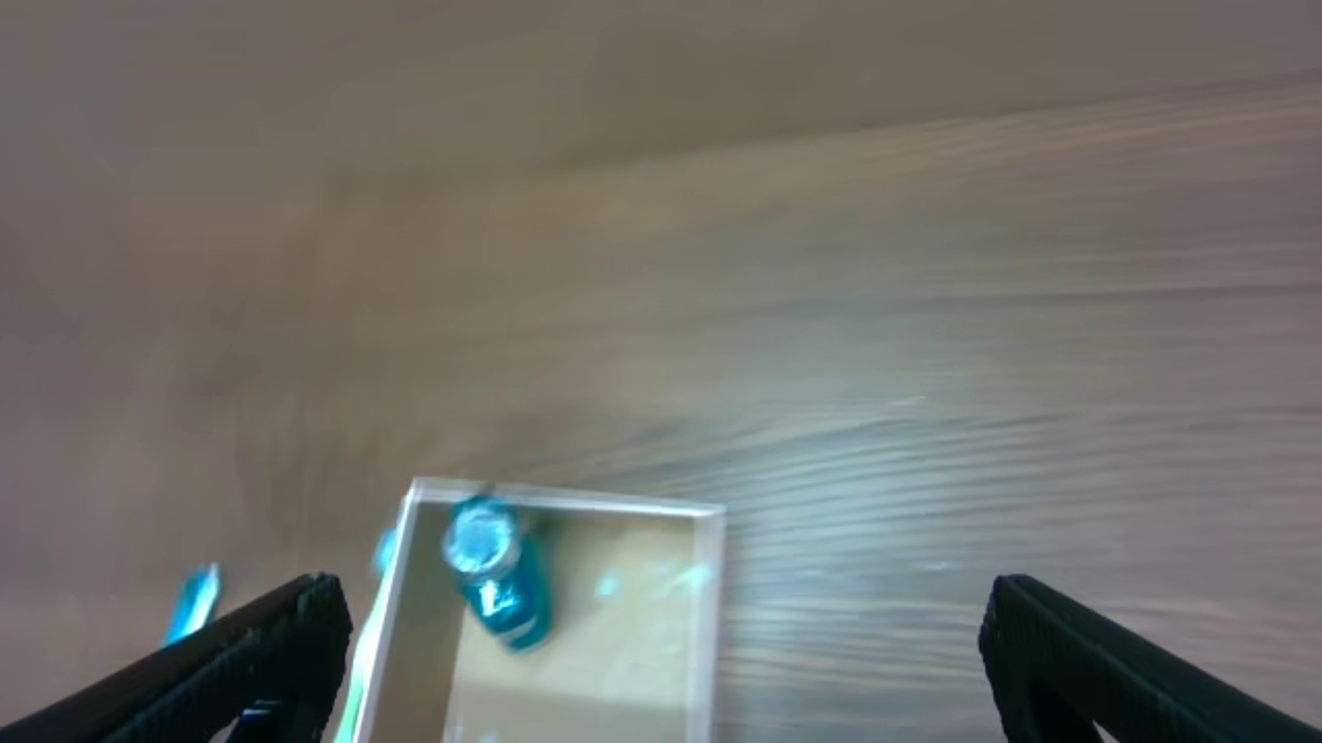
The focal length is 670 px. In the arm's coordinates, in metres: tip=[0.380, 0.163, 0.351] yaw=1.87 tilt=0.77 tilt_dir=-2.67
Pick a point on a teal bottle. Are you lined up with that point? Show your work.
Teal bottle: pixel (492, 556)
Going straight down, the gripper lands at: (748, 603)
Gap right in the image ≈ -0.143 m
Gap up in the image ≈ 0.025 m
Image right, in the arm's axes = (cos(yaw), sin(yaw)) = (cos(1.87), sin(1.87)) = (-0.295, 0.956)
Image up, in the arm's axes = (-sin(yaw), cos(yaw)) = (-0.956, -0.295)
Move = gap right × image right + gap up × image up = -0.143 × (-0.295, 0.956) + 0.025 × (-0.956, -0.295) = (0.018, -0.144) m
Target = tip + move = (0.380, 0.163) + (0.018, -0.144) = (0.398, 0.019) m
Distance to move = √(0.018² + (-0.144)²) = 0.145 m
Lined up (within 0.02 m)? 0.145 ≥ 0.02, so no
